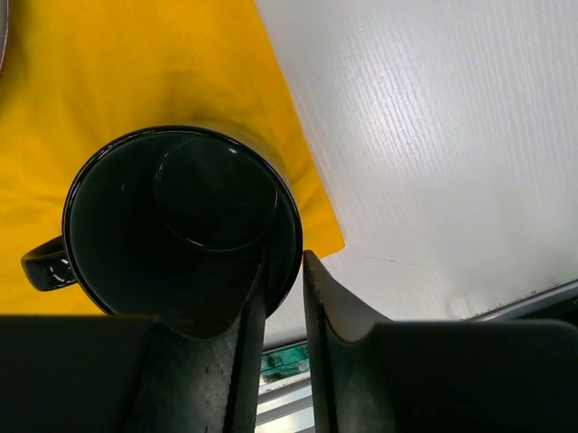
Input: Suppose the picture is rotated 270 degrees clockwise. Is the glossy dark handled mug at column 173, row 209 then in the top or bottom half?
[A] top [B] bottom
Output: [B] bottom
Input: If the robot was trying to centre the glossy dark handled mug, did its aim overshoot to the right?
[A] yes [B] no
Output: [A] yes
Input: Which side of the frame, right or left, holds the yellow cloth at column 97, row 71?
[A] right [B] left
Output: [B] left
